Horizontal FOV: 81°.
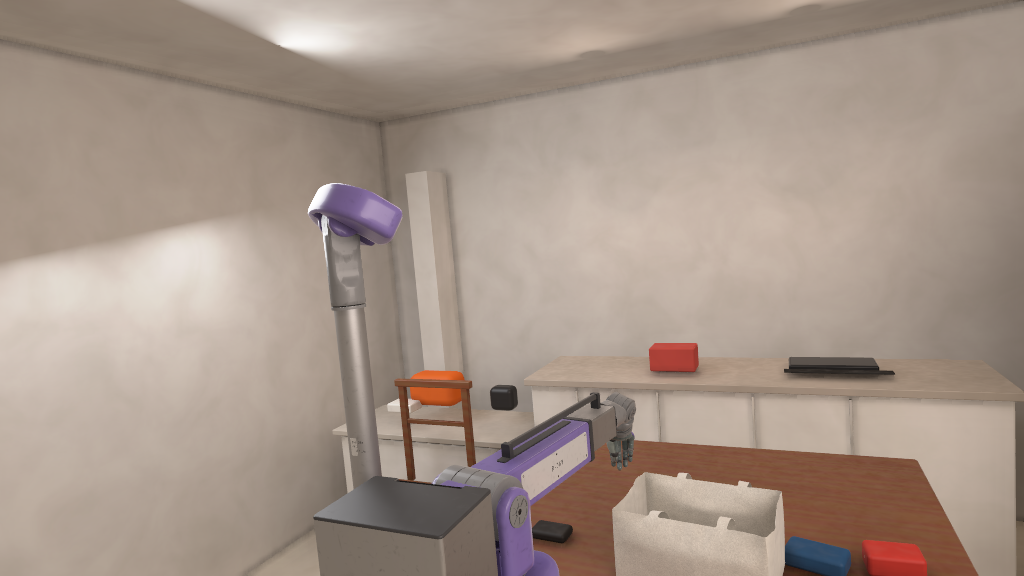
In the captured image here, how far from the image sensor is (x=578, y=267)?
3906 millimetres

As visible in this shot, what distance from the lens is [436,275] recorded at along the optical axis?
406.8cm

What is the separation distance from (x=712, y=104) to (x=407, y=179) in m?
1.990

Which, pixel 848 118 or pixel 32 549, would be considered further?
pixel 848 118

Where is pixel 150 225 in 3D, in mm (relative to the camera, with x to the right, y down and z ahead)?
(-1682, -291, 2790)

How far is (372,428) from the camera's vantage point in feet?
3.478

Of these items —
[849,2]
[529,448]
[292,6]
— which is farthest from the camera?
[849,2]

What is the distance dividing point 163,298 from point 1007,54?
420.3cm

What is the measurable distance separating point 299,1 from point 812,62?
8.588 feet

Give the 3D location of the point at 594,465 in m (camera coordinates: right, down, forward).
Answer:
(0.329, 0.707, 2.390)

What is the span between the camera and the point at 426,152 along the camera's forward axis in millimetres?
4273

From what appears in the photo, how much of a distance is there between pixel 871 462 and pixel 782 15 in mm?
1981

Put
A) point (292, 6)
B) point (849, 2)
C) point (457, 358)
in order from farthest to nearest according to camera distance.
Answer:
point (457, 358), point (849, 2), point (292, 6)

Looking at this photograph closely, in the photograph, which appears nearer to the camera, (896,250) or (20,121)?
(20,121)

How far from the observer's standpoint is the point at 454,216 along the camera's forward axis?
4.240m

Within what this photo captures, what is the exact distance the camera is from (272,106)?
3.488 metres

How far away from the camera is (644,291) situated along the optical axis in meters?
3.746

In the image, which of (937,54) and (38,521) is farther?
(937,54)

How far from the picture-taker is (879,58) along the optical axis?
3103mm

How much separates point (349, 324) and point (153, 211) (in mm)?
2298

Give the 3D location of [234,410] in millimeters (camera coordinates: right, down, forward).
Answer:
(-1467, 648, 3171)

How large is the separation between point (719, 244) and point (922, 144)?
110.2cm

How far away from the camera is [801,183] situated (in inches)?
130.61
